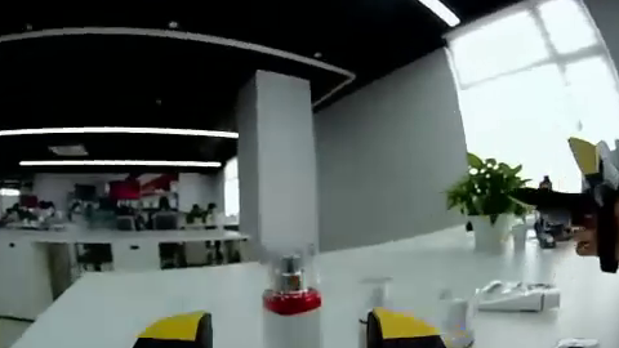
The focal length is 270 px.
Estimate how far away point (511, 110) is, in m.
1.652
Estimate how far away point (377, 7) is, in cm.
203.0
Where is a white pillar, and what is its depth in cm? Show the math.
Position in the image: (276, 141)
Edges: (238, 162), (314, 160)
Apparent size = sqrt((314 - 238)^2 + (162 - 160)^2) = 76 px
True size: about 88.0 cm
Distance from the camera = focal length * true size / apparent size = 270 * 88.0 / 76 = 312.6 cm
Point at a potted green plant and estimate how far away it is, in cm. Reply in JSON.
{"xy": [480, 195], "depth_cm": 81.9}
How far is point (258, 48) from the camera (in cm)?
259.9
